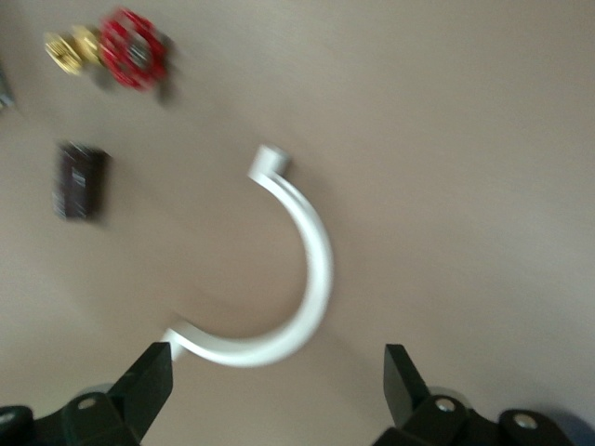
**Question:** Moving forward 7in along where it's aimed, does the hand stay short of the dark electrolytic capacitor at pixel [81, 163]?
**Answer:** no

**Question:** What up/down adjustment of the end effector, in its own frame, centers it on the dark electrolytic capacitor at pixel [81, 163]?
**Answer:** up by 4.0in

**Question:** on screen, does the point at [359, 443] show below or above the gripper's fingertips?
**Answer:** below

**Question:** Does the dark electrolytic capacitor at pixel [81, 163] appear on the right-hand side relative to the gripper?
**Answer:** no

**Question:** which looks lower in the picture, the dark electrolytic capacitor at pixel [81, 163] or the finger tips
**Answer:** the finger tips

